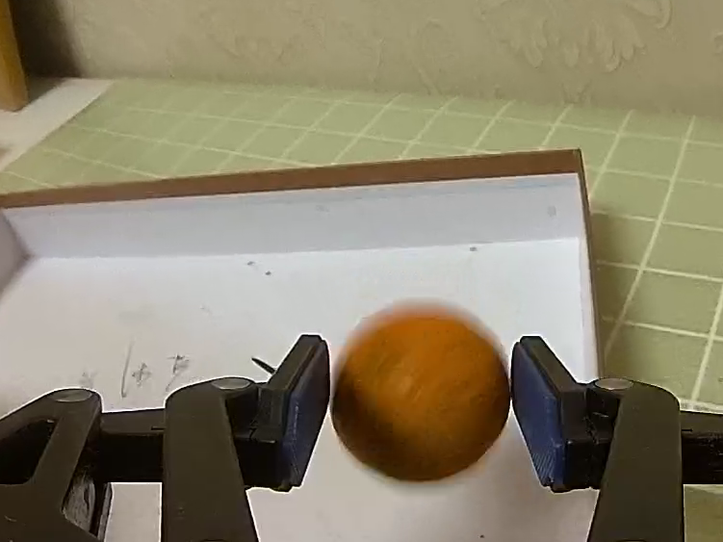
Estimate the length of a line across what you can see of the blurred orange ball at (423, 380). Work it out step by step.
Actual size ≈ 3.4 cm
Edge pixels: (409, 483), (434, 306)
Apparent size = √((434 − 409)² + (483 − 306)²) = 179 px
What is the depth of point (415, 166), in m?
0.319
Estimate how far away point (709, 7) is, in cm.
38.3
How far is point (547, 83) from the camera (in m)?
0.461
